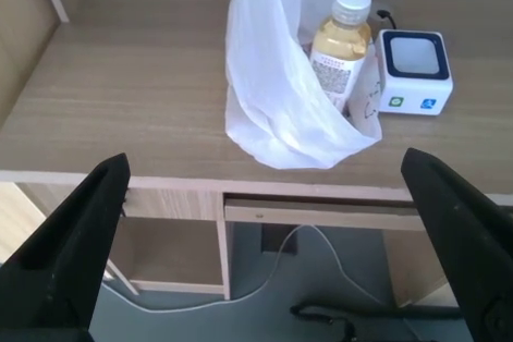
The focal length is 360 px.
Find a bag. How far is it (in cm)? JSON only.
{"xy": [288, 126], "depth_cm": 39.5}
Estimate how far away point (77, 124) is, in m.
0.50
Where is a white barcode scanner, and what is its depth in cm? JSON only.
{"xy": [411, 51], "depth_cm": 49.0}
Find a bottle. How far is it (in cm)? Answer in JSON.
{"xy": [343, 36], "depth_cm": 38.1}
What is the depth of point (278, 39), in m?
0.38
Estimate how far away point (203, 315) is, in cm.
101.3
